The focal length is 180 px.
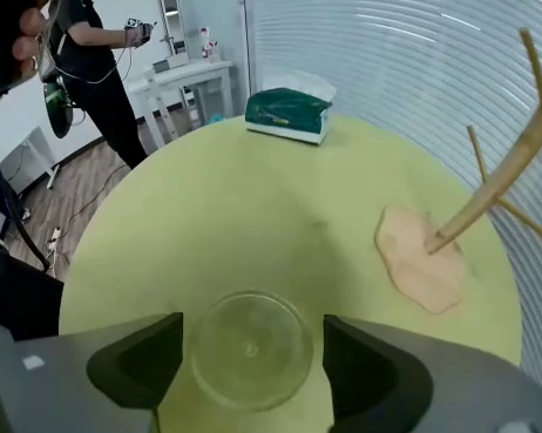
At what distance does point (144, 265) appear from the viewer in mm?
172

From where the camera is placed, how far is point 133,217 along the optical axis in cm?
21.2

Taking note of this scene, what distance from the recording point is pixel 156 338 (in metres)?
0.051

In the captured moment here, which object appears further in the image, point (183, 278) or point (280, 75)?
point (280, 75)

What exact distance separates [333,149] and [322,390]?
36.5cm

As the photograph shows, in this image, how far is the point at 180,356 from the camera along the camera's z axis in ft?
0.214

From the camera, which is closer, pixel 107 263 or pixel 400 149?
pixel 107 263

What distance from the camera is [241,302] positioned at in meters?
0.159

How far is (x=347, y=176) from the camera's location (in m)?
0.284

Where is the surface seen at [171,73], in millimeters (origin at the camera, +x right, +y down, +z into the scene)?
(-507, -783, 727)

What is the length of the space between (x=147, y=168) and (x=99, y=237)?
154 mm

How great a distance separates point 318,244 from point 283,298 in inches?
2.97

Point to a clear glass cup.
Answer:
(245, 357)

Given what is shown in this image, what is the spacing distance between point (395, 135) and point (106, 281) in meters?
0.667

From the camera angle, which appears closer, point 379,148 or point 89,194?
point 379,148

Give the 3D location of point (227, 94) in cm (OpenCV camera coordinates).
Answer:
(-25.9, -76.8, 97.6)

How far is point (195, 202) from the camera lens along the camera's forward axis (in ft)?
0.770

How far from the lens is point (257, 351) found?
133 mm
